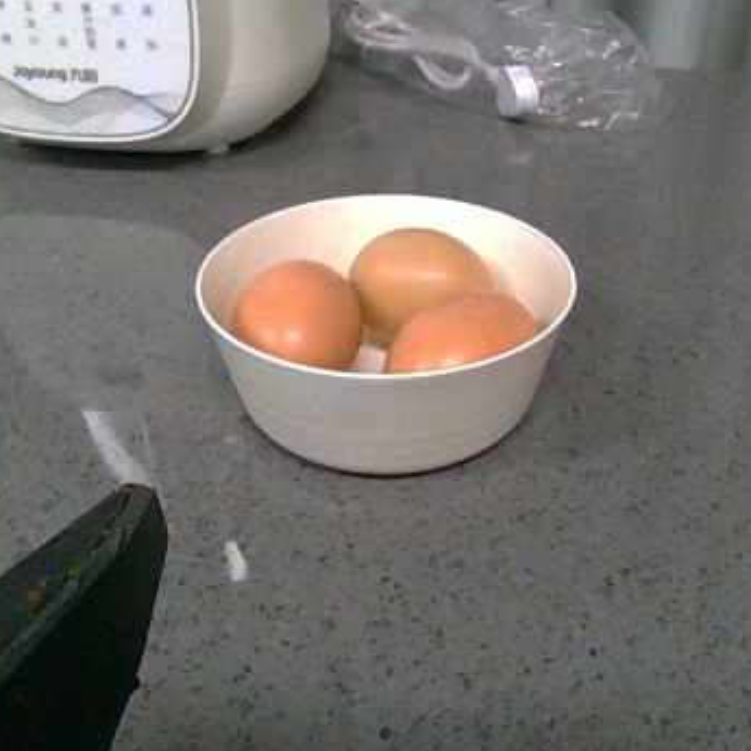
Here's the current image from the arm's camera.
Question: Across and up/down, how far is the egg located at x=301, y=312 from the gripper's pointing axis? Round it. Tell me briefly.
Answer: You'd move 0.05 m to the left and 0.06 m down.

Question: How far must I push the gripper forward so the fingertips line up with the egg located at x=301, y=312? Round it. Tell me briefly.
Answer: 0.16 m forward.

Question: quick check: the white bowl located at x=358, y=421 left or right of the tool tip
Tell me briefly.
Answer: Looks like left.

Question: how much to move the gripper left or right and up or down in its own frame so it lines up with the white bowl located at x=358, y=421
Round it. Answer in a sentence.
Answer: The gripper should go 0.03 m to the left and 0.08 m down.

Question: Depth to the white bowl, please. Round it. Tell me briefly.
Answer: 0.24 m from the camera.

